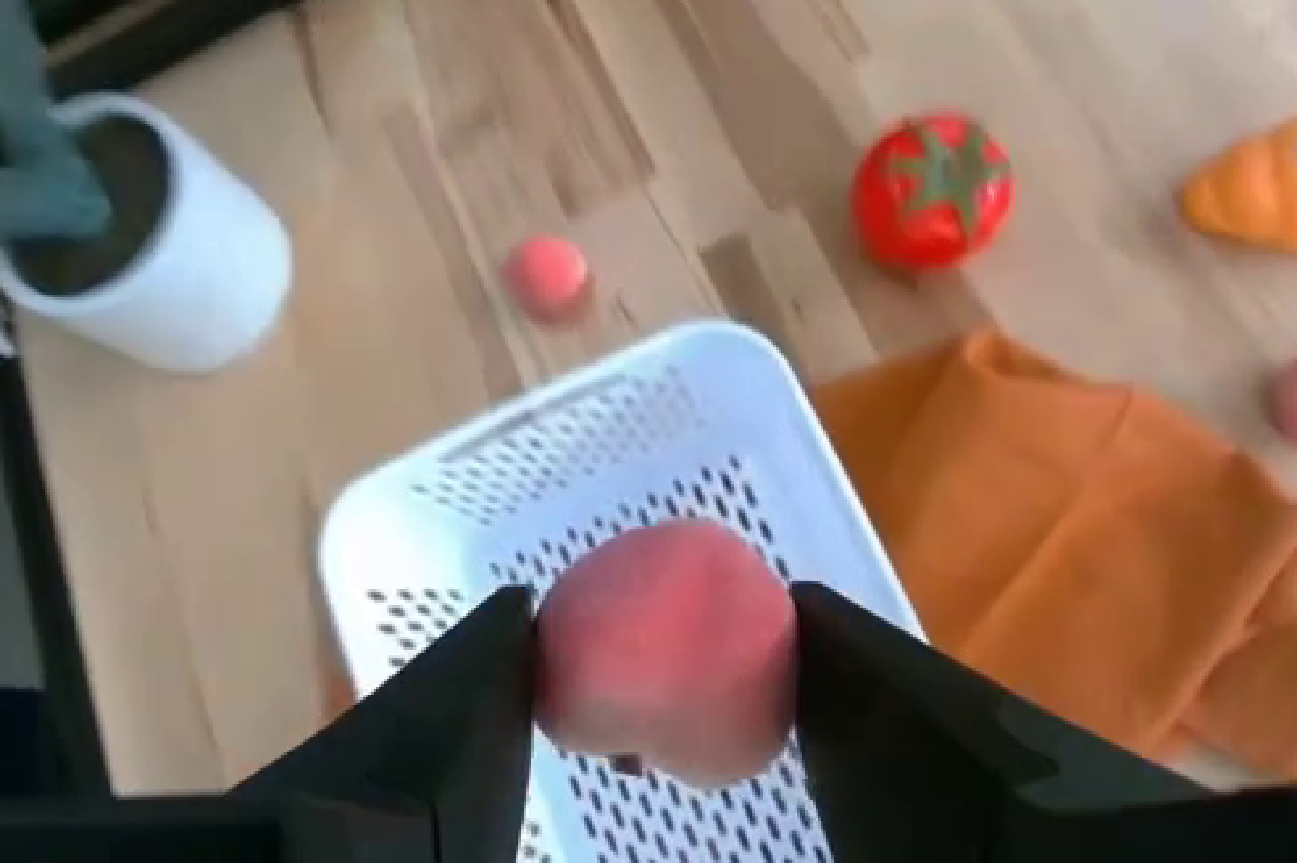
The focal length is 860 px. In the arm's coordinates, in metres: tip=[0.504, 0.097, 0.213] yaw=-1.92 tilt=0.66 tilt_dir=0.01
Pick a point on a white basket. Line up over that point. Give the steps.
White basket: at (601, 501)
Going straight down, the gripper lands at: (672, 620)
Gap right in the picture ≈ -0.061 m
Gap up in the picture ≈ 0.061 m
Picture right, in the arm's axes = (cos(yaw), sin(yaw)) = (cos(-1.92), sin(-1.92)) = (-0.342, -0.940)
Picture up, in the arm's axes = (-sin(yaw), cos(yaw)) = (0.940, -0.342)
Move = gap right · picture right + gap up · picture up = -0.061 · (-0.342, -0.940) + 0.061 · (0.940, -0.342) = (0.078, 0.036) m
Target = tip + move = (0.504, 0.097) + (0.078, 0.036) = (0.582, 0.133) m
Length of the move = √(0.078² + 0.036²) = 0.086 m
Already lined up (within 0.02 m)? 0.086 ≥ 0.02, so no
